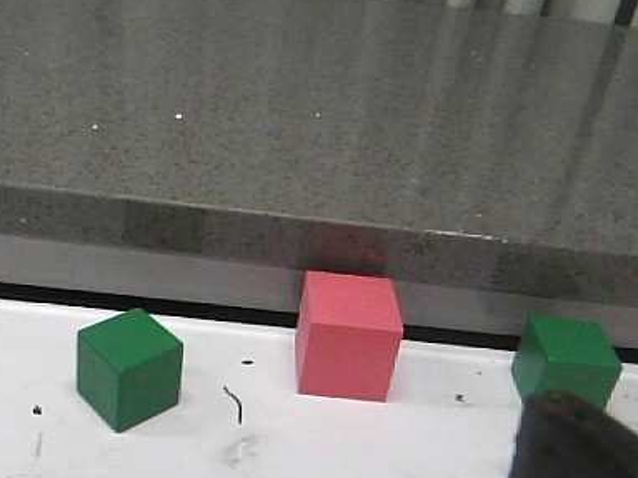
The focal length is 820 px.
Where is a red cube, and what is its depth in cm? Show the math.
Position in the image: (348, 337)
Opposite edges: (342, 397), (355, 275)
Span in pixels = √((355 - 342)² + (397 - 275)²) = 123 px
True span ≈ 8.2 cm
Depth = focal length × true span / span in pixels = 820 × 8.2 / 123 = 54.7 cm
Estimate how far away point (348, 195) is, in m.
0.584
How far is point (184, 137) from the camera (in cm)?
64.2
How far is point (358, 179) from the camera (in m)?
0.609
